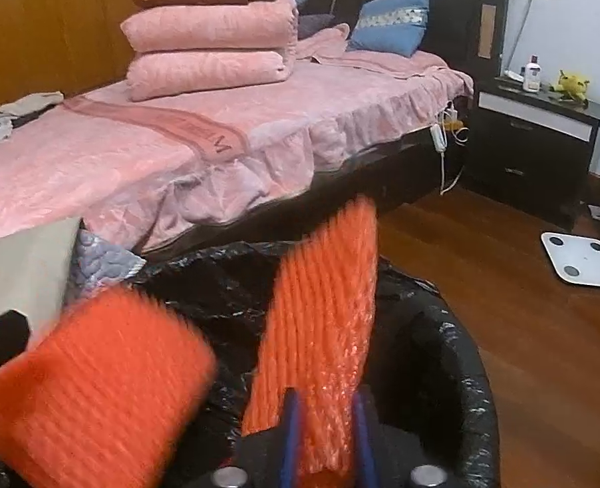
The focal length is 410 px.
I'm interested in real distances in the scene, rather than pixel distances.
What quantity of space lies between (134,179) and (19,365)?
71.4 centimetres

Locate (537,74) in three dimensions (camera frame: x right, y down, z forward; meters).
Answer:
(0.879, -0.678, 1.270)

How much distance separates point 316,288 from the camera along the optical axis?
0.156m

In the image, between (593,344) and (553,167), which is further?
(553,167)

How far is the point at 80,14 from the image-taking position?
8.513 ft

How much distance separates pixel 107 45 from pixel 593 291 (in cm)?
364.7

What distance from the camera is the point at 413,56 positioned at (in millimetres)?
1588

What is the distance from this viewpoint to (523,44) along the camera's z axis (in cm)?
146.9

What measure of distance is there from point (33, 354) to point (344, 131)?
3.648ft

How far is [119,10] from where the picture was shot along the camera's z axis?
282.1cm

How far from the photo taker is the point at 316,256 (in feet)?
0.559

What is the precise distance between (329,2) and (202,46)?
1.171 metres

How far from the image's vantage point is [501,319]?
3.195 feet

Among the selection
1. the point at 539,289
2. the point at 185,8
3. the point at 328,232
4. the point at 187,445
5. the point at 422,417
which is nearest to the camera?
the point at 328,232

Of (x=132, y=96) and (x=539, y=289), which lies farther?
(x=132, y=96)

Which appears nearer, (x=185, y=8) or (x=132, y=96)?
(x=185, y=8)

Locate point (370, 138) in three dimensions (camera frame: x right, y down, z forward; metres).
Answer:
(0.220, -0.340, 1.260)

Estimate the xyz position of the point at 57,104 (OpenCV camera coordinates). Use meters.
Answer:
(-1.257, -0.760, 1.770)

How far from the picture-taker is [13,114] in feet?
5.062

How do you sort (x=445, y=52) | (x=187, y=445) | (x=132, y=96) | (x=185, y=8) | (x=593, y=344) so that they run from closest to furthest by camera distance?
1. (x=187, y=445)
2. (x=593, y=344)
3. (x=185, y=8)
4. (x=132, y=96)
5. (x=445, y=52)

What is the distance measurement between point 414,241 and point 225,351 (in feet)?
3.415

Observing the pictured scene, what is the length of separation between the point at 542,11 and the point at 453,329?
5.930 feet

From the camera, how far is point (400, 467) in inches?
3.01
